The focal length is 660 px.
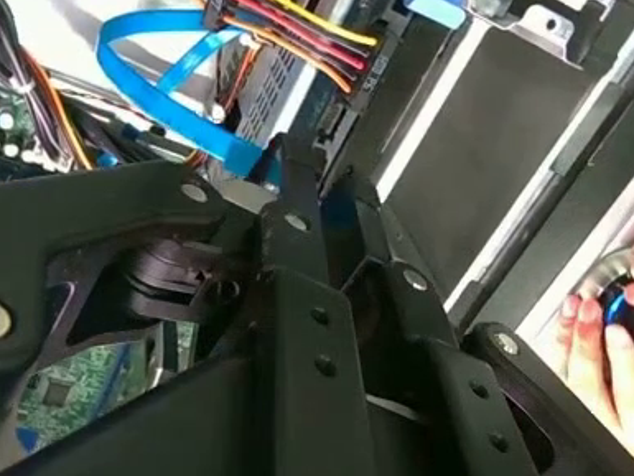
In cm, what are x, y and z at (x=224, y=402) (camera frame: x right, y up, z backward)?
(-1.1, -2.0, -7.8)

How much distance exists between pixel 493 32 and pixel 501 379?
216mm

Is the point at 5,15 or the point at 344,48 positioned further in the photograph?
the point at 5,15

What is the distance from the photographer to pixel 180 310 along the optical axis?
0.107 m

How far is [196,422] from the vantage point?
0.073 m

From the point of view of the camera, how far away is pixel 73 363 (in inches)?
15.80

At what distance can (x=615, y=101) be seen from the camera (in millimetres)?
199

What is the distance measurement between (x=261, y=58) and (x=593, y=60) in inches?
4.86

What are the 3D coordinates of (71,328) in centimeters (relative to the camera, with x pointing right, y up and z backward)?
(-3.6, -1.3, -9.4)

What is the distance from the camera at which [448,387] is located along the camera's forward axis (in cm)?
9.1

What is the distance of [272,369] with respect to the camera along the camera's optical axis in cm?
7.9

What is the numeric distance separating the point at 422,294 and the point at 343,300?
28mm

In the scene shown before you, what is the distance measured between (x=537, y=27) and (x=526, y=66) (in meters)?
0.067

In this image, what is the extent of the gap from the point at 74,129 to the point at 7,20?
5.1cm

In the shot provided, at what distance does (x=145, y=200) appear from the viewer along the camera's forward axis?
0.100 metres

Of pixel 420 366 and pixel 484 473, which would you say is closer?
pixel 484 473

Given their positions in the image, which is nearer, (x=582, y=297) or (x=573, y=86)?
(x=573, y=86)

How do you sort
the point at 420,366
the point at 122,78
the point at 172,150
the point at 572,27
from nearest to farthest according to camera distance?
the point at 420,366 → the point at 122,78 → the point at 572,27 → the point at 172,150

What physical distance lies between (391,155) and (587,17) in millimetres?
68

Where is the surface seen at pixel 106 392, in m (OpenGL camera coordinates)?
(-0.135, -0.099, -0.412)

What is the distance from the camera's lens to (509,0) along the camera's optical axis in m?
0.193

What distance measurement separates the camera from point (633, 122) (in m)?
0.199

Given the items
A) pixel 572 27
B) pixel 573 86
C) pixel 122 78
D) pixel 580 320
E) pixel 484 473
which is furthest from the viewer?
pixel 580 320
